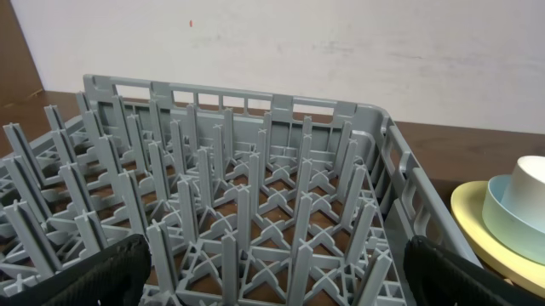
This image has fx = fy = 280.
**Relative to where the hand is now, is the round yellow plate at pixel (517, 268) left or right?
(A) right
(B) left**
A

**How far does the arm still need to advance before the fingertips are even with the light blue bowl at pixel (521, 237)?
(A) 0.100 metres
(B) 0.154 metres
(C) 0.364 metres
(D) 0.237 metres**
B

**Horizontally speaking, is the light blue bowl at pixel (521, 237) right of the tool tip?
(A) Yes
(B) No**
A

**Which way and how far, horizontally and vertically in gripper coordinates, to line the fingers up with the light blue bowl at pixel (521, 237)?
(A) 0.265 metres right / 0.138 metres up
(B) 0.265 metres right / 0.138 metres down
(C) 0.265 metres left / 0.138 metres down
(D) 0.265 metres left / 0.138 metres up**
B

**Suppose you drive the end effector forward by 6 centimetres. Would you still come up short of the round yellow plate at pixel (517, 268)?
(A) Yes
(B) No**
A

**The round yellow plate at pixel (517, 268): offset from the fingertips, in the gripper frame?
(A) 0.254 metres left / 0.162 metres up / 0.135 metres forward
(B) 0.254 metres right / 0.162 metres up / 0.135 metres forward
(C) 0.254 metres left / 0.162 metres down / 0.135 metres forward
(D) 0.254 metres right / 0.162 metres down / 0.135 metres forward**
D

